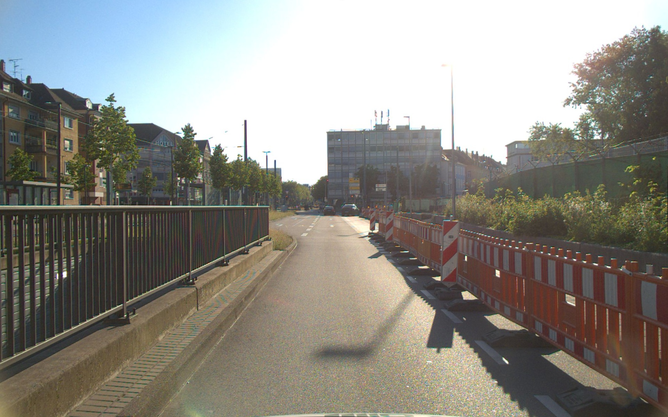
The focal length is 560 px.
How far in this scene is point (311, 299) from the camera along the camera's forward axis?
363 inches

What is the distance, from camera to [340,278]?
11920mm

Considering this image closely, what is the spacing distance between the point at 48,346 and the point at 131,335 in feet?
3.66

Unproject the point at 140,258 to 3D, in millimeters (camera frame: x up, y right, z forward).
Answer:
(-508, -1996, 5628)

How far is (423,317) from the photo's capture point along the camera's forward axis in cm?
787

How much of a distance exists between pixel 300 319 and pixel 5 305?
476 cm

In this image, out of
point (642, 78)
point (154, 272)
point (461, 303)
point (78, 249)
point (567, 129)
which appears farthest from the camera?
point (567, 129)

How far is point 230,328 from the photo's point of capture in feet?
22.7

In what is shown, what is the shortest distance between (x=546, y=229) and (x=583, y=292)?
9.23 meters

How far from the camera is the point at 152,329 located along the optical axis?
208 inches

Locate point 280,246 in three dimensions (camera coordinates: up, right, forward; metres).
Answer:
(-1.27, -1.88, 17.85)

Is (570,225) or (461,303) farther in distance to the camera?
(570,225)

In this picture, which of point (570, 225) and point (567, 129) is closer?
point (570, 225)

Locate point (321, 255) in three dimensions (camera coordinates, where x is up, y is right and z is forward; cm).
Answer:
(-149, -56, 1751)

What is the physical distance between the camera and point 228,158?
42.3m

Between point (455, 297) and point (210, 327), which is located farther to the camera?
point (455, 297)

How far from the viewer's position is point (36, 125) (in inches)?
2976

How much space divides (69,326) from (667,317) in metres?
4.29

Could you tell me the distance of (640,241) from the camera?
31.8ft

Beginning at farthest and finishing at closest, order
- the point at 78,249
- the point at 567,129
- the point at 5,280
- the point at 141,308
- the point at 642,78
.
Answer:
the point at 567,129, the point at 642,78, the point at 141,308, the point at 78,249, the point at 5,280

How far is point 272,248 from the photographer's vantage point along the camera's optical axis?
16.5m

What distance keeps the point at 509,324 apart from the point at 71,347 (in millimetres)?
5406

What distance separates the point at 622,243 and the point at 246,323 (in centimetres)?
715
